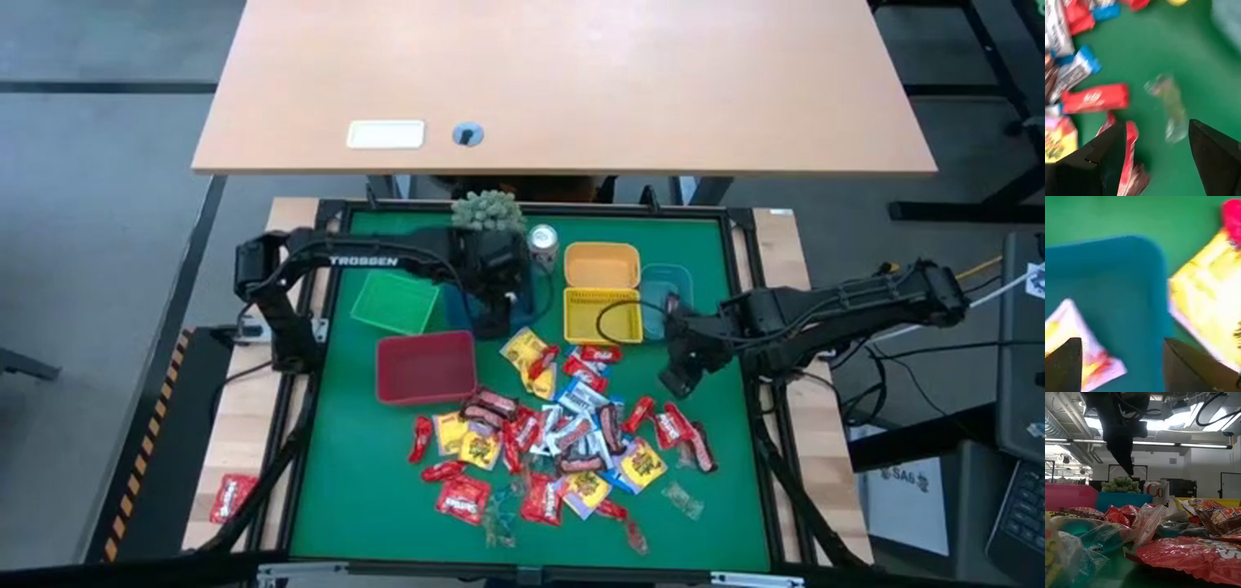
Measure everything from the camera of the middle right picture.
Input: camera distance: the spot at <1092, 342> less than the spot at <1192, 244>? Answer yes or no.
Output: yes
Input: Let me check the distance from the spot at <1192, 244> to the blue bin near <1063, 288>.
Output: 0.101 m
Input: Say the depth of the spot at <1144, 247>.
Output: 0.173 m
